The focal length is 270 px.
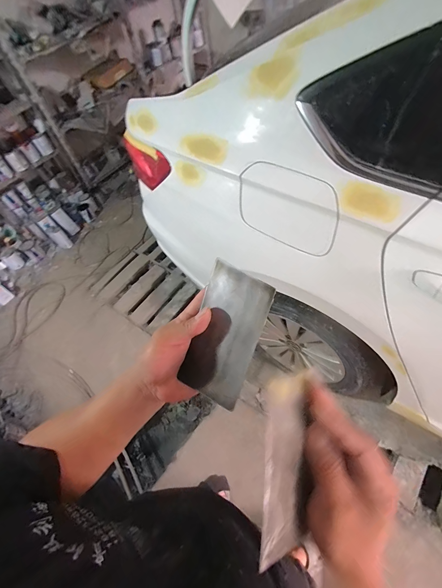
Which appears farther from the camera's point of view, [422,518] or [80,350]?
[80,350]

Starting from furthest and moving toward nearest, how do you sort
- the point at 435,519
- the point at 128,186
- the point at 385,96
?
1. the point at 128,186
2. the point at 435,519
3. the point at 385,96

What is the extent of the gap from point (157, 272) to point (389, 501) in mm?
1764

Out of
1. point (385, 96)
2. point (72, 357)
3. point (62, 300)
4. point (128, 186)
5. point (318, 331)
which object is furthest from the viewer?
point (128, 186)

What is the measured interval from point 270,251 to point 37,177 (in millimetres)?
2151

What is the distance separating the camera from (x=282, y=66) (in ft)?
1.872

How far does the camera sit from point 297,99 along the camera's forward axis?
0.590 meters

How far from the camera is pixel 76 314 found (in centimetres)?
180.6

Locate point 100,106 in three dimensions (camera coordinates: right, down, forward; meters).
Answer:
(-1.020, -1.594, 2.262)

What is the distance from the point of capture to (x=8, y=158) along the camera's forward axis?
193.3 cm

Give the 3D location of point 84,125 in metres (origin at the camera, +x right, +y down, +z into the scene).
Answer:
(-1.145, -1.412, 2.238)

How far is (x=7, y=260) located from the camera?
2024 mm

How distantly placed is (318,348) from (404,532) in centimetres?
76.7

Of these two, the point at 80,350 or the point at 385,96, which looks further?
the point at 80,350

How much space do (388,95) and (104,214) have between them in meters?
2.274

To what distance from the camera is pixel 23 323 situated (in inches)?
69.25

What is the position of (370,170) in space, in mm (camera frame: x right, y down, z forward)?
(314, -261, 563)

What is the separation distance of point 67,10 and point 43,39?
1.033ft

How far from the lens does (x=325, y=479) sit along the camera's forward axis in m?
0.205

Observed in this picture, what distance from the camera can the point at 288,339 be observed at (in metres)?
1.129

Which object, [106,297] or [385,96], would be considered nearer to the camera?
[385,96]

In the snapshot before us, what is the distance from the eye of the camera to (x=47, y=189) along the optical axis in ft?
7.221

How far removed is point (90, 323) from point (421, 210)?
183.0 centimetres
